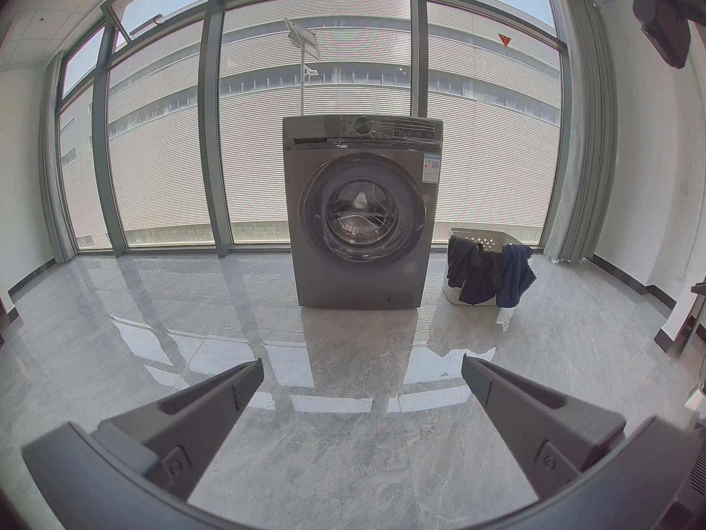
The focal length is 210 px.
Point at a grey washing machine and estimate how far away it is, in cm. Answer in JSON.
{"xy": [362, 176], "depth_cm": 74.4}
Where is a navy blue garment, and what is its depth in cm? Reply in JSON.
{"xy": [517, 274], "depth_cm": 85.2}
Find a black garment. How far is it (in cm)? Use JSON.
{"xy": [485, 279], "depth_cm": 90.8}
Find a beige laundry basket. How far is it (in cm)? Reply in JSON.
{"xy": [493, 240], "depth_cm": 111.1}
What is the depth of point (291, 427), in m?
0.503
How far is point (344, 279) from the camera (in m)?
0.936
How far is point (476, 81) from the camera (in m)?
1.181
